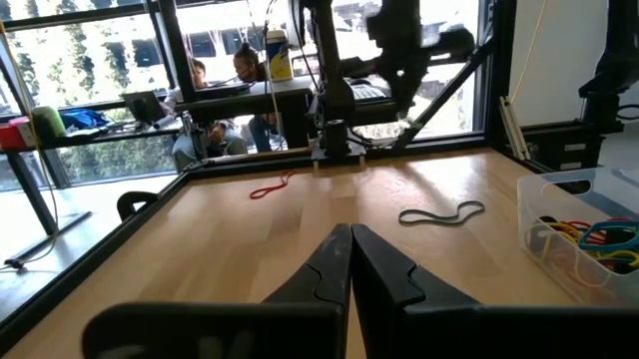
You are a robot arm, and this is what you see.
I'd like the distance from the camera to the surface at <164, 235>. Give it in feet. Measured from the camera, the surface at <164, 235> is 1.7 ft away.
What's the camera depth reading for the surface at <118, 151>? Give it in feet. The photo places the surface at <118, 151> at a depth of 10.9 ft.
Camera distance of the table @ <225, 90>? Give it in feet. Along the camera's viewing axis, the table @ <225, 90> is 3.5 ft out.
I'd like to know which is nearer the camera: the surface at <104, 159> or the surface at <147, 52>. Between the surface at <104, 159> and the surface at <147, 52>, the one more in the foreground is the surface at <147, 52>.
